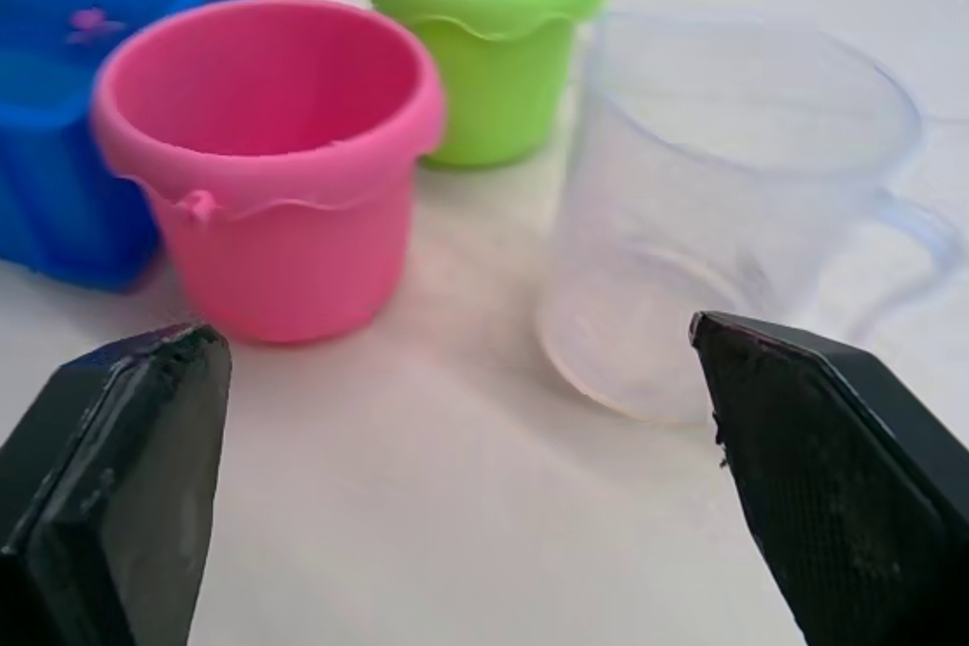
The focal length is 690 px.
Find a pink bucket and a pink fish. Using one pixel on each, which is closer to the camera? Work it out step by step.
Pink bucket: pixel (259, 220), depth ≈ 20.2 cm
Pink fish: pixel (81, 23), depth ≈ 36.7 cm
Compare the depths: 20.2 < 36.7
Answer: pink bucket
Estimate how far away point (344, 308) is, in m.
0.251
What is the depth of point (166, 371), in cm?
7.6
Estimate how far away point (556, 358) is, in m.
0.260
